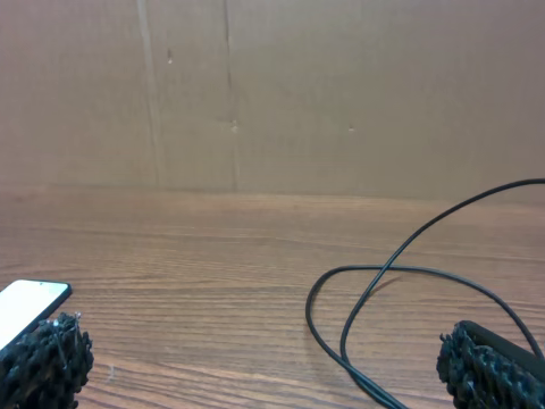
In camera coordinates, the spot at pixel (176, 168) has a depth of 25.8in.
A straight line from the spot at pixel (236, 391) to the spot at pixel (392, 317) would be 6.5in long.
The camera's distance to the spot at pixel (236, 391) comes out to 11.5in.
